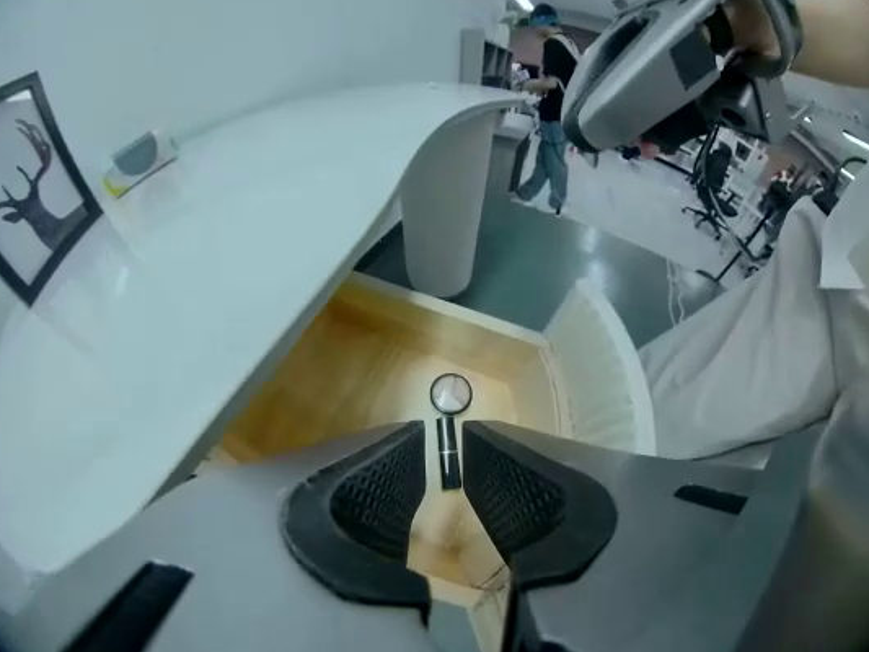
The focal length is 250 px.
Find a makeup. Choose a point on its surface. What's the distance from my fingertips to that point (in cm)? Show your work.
Where the fingertips would meet: pixel (455, 415), depth ≈ 11.0 cm
Makeup: pixel (452, 396), depth ≈ 27.2 cm
Forward = object depth - fingertip depth = 27.2 - 11.0 = 16.2 cm
Right of the fingertips ≈ 0.8 cm
Down from the fingertips ≈ 5.5 cm
Distance = √(forward² + right² + down²) = √(16.2² + 0.8² + 5.5²) = 17.1 cm
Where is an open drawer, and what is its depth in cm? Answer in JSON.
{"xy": [339, 377], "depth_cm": 28.9}
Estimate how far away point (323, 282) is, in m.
0.081
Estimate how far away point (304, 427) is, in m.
0.244
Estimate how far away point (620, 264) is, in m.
1.238
